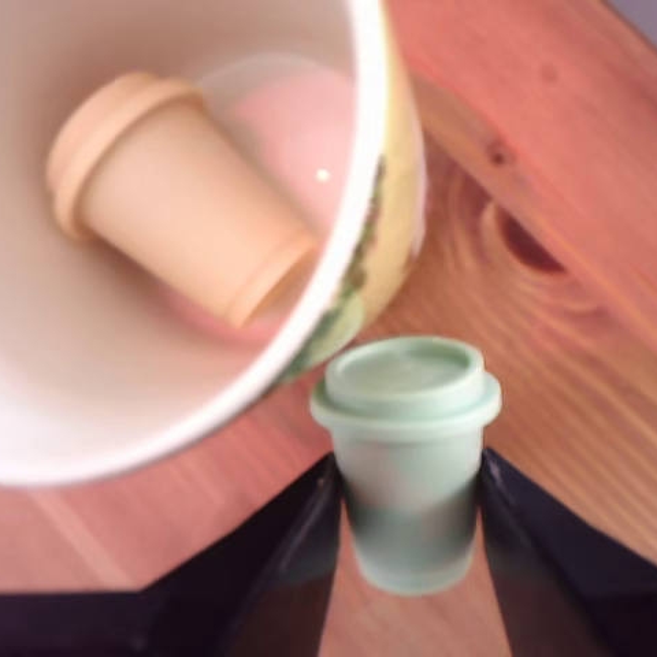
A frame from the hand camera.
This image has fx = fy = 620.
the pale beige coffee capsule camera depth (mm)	108
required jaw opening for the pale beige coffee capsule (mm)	29
